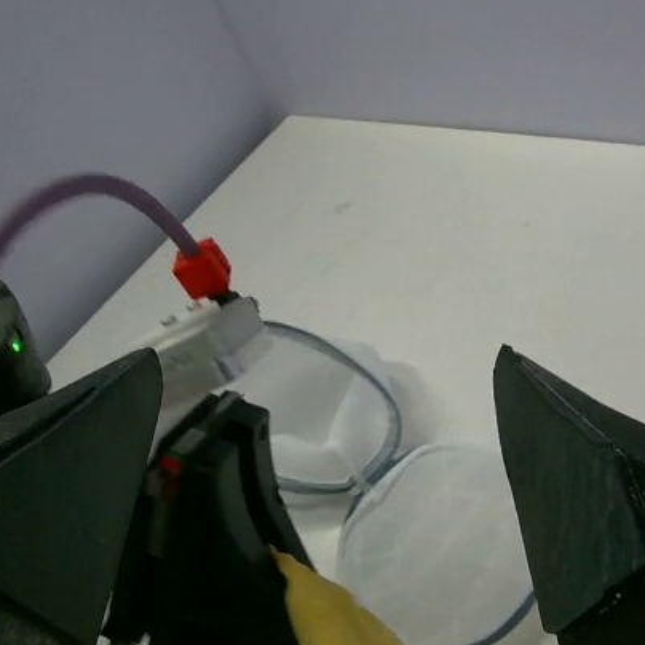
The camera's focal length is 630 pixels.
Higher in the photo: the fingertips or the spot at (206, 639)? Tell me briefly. The fingertips are higher in the photo.
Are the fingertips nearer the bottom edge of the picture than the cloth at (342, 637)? No.
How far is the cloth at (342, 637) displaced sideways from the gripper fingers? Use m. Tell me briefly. Looks like 0.004 meters right.
